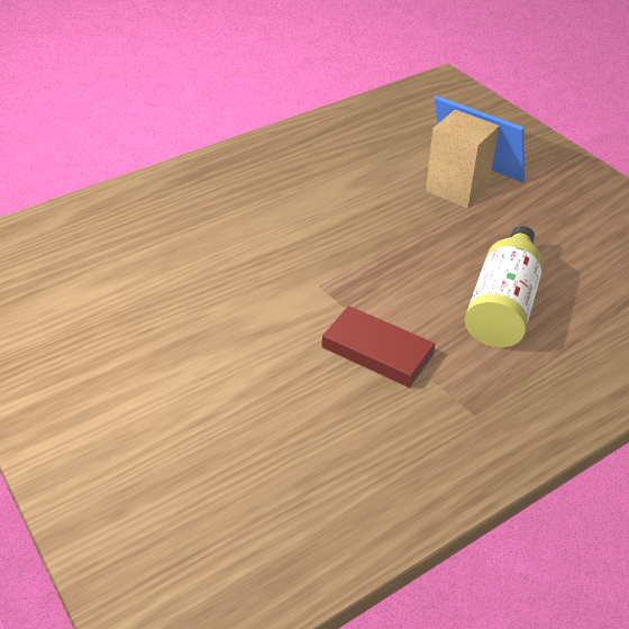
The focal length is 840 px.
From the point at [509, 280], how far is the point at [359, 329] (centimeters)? 18
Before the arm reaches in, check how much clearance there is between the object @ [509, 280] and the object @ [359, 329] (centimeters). 5
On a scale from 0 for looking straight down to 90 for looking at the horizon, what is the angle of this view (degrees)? 46
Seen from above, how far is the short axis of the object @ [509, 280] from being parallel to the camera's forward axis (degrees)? 69
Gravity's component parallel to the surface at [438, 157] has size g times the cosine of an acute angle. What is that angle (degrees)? 0
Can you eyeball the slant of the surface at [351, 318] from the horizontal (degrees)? 0
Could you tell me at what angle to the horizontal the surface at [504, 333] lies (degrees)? 90
